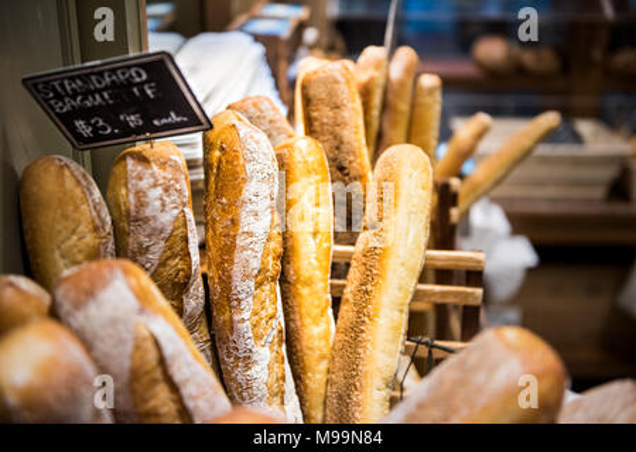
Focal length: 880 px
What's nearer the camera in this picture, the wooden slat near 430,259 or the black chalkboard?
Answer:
The wooden slat near 430,259 and the black chalkboard differ in depth, and the closer of them is the black chalkboard.
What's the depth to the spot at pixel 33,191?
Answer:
From where the picture was taken, the spot at pixel 33,191 is about 974 mm away.
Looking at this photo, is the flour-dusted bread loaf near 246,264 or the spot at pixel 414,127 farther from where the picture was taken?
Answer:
When the flour-dusted bread loaf near 246,264 and the spot at pixel 414,127 are compared by camera distance, the farther is the spot at pixel 414,127.
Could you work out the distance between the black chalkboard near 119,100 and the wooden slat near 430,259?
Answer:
The Euclidean distance from the black chalkboard near 119,100 to the wooden slat near 430,259 measures 511 mm.
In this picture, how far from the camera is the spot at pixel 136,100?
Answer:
From the lens, the spot at pixel 136,100 is about 956 mm away.
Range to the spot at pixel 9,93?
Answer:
Relative to the camera, the spot at pixel 9,93 sits at a depth of 986 mm.
